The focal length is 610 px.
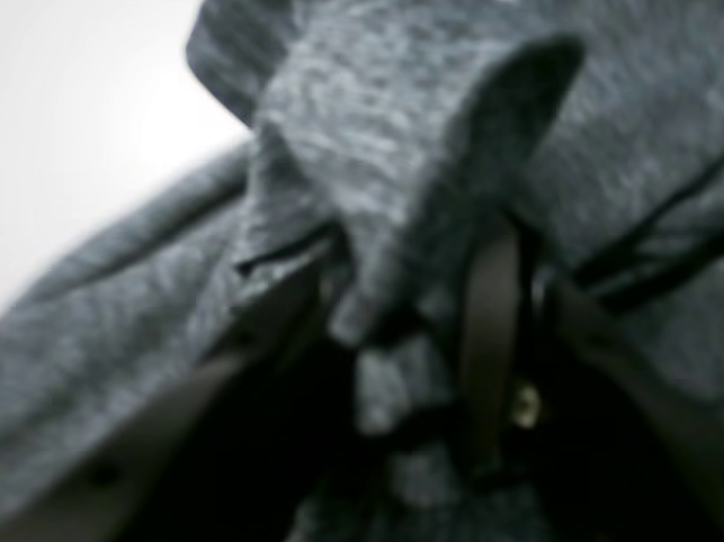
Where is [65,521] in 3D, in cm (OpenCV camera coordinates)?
(-2.8, 2.4, 6.1)

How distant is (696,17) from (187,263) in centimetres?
16.8

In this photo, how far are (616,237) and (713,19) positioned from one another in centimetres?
8.2

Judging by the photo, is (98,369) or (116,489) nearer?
(116,489)

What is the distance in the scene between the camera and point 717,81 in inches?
6.36

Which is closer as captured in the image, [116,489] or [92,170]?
[116,489]

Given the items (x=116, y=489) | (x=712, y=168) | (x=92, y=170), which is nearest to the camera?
(x=116, y=489)

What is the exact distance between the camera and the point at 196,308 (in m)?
0.180

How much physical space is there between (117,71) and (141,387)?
0.363 ft

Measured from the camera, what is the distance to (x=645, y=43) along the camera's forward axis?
0.178 m

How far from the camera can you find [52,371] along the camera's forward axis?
0.187m

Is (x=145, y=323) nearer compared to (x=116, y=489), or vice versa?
(x=116, y=489)

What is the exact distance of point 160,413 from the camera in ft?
0.255

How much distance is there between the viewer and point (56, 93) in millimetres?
223

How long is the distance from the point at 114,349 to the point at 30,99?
0.101m

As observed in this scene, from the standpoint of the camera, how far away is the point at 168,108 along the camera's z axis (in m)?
0.214

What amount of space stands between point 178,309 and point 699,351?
14.4 centimetres

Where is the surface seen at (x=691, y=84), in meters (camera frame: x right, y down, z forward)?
(0.092, -0.052, 0.163)

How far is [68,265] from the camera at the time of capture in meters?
0.203

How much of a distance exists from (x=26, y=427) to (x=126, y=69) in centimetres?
12.1

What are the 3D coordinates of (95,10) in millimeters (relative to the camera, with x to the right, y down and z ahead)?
(-92, -90, 225)

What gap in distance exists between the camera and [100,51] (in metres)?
0.222

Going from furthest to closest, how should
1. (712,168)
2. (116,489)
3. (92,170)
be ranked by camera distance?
(92,170)
(712,168)
(116,489)
